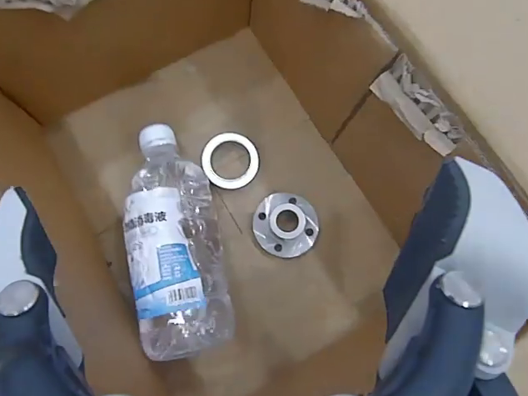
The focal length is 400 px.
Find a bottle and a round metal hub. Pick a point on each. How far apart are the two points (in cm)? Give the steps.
Bottle: pixel (183, 306), depth: about 27.5 cm
Round metal hub: pixel (283, 220), depth: about 34.8 cm
Gap in the image plane: about 8.6 cm
Depth gap = 34.8 - 27.5 = 7.3 cm
Distance = sqrt(gap in the image plane^2 + depth gap^2) = sqrt(8.6^2 + 7.3^2) = 11.3 cm
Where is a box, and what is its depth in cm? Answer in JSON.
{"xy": [391, 3], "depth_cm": 22.1}
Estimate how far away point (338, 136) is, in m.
0.346
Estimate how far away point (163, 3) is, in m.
0.310
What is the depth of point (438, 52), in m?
0.213
